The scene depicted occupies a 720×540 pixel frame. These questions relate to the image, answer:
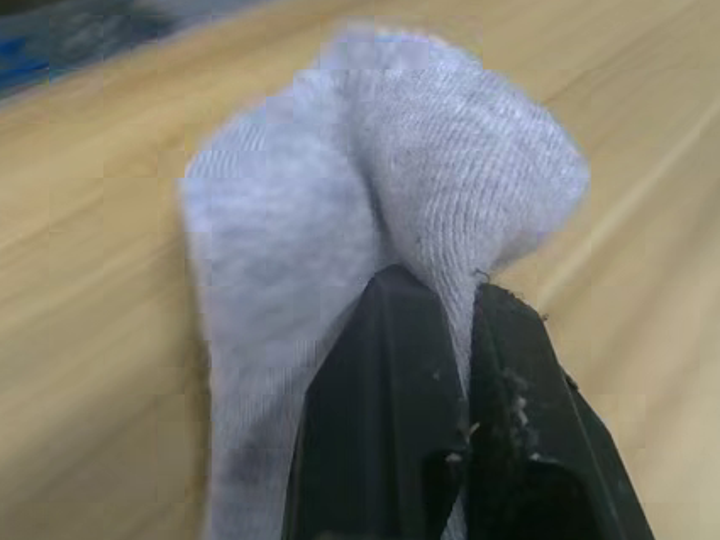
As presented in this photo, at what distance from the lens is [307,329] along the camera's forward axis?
0.310 ft

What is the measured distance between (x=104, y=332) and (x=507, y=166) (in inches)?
3.38

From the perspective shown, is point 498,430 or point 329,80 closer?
point 498,430

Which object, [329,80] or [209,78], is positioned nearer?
[329,80]

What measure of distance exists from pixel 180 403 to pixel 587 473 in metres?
0.08

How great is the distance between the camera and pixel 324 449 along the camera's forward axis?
0.07 metres

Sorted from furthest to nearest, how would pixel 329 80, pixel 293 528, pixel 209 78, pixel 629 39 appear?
pixel 629 39 > pixel 209 78 > pixel 329 80 > pixel 293 528

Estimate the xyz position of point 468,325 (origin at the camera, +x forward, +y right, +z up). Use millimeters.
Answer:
(79, 13, -7)

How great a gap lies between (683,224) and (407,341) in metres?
0.17

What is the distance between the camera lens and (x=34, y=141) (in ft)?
0.51

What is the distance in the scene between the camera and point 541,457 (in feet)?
0.21

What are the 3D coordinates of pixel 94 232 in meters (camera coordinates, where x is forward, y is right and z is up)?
(0.146, -0.058, 0.008)

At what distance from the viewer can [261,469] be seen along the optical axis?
0.09 meters

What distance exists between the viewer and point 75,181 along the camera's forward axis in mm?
152

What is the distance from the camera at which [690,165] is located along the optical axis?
0.23 m

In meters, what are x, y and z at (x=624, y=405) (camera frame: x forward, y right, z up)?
(0.165, 0.066, -0.034)

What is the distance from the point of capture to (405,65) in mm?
112

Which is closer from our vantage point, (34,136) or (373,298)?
(373,298)

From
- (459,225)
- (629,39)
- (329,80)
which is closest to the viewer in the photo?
(459,225)

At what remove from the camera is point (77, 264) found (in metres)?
0.14

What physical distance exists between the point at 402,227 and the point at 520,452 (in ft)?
0.12

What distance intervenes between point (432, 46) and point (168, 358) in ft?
0.25

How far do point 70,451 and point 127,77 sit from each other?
0.10 m
